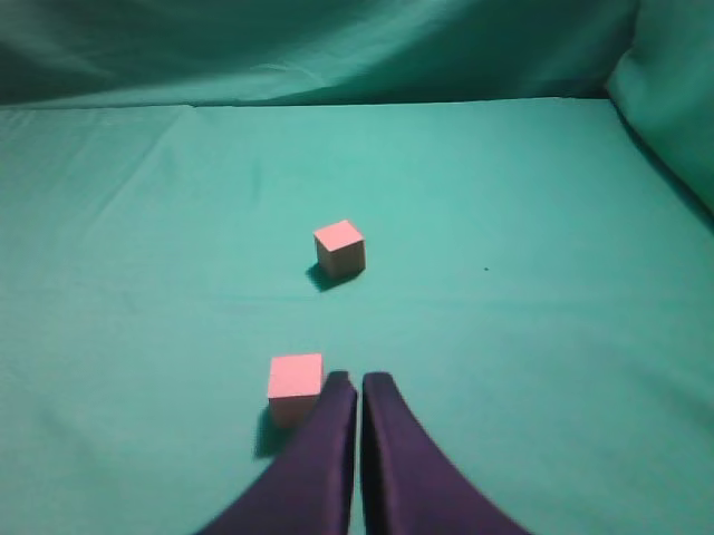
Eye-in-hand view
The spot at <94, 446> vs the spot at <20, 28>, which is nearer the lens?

The spot at <94, 446>.

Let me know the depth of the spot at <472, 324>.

38.4 centimeters.

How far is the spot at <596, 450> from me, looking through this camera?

30.2 centimeters.

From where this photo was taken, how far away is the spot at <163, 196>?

55.7 centimeters.

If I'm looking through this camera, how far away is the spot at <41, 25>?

71.9 centimeters.

